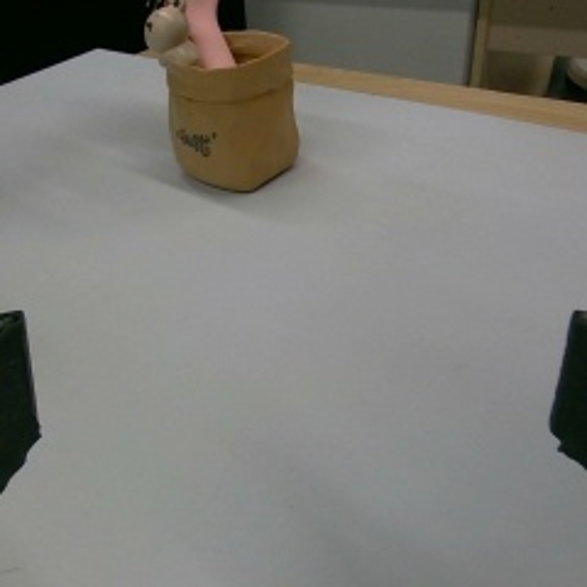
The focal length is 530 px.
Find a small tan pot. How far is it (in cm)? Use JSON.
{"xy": [231, 103], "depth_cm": 29.6}
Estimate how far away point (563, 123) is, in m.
0.378
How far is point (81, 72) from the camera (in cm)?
60.2
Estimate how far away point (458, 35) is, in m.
1.312
